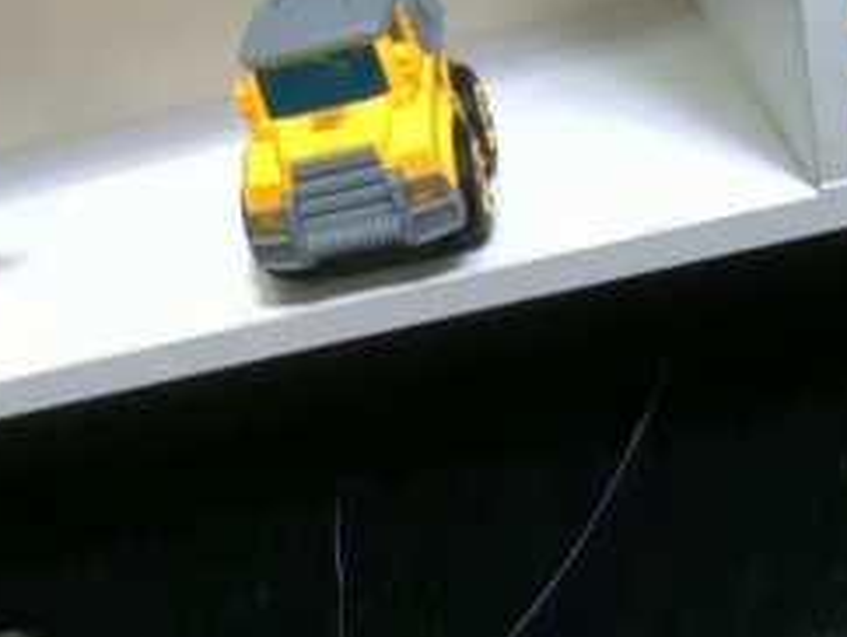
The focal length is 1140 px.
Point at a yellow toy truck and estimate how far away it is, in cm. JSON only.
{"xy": [369, 166], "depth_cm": 28.1}
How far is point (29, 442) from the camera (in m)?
0.469
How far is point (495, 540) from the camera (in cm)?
35.3
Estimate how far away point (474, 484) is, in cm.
38.0
